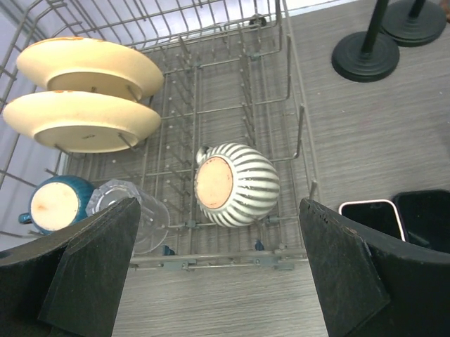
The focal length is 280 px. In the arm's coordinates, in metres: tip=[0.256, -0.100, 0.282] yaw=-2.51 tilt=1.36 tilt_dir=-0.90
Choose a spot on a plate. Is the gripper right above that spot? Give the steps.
Plate: at (74, 63)
Spot straight below the gripper: (257, 270)
Offset right in the image ≈ -0.206 m
Offset up in the image ≈ 0.231 m
Image right, in the arm's axes = (cos(yaw), sin(yaw)) = (cos(-2.51), sin(-2.51)) = (-0.807, -0.590)
Image up, in the arm's axes = (-sin(yaw), cos(yaw)) = (0.590, -0.807)
Move = offset right · image right + offset up · image up = -0.206 · (-0.807, -0.590) + 0.231 · (0.590, -0.807) = (0.303, -0.065) m
New position = tip + move = (0.256, -0.100) + (0.303, -0.065) = (0.559, -0.165) m
Distance to move = √(0.303² + (-0.065)²) = 0.310 m
Lined up (within 0.02 m)? 0.310 ≥ 0.02, so no
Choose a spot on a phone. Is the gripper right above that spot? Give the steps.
Phone: at (378, 214)
Spot straight below the gripper: (257, 270)
Offset right in the image ≈ 0.170 m
Offset up in the image ≈ 0.064 m
Image right, in the arm's axes = (cos(yaw), sin(yaw)) = (cos(-2.51), sin(-2.51)) = (-0.807, -0.590)
Image up, in the arm's axes = (-sin(yaw), cos(yaw)) = (0.590, -0.807)
Move = offset right · image right + offset up · image up = 0.170 · (-0.807, -0.590) + 0.064 · (0.590, -0.807) = (-0.099, -0.152) m
New position = tip + move = (0.256, -0.100) + (-0.099, -0.152) = (0.157, -0.252) m
Distance to move = √((-0.099)² + (-0.152)²) = 0.181 m
Lined up (within 0.02 m)? 0.181 ≥ 0.02, so no
